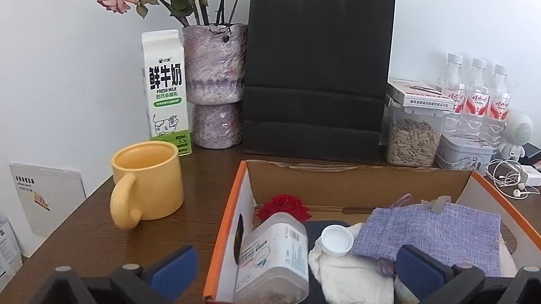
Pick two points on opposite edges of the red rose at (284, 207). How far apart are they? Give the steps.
Physical size ~ 5.4 cm
Opposite edges: (262, 207), (307, 208)
Size in the image = sqrt((307 - 262)**2 + (208 - 207)**2) = 45 px
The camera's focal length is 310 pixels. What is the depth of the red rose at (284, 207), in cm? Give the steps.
Distance = focal length * physical size / size in the image = 310 * 5.4 / 45 = 37.2 cm
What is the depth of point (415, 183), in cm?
40.6
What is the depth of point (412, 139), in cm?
54.7
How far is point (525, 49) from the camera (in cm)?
55.1
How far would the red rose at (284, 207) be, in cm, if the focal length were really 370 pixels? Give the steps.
Distance = focal length * physical size / size in the image = 370 * 5.4 / 45 = 44.4 cm
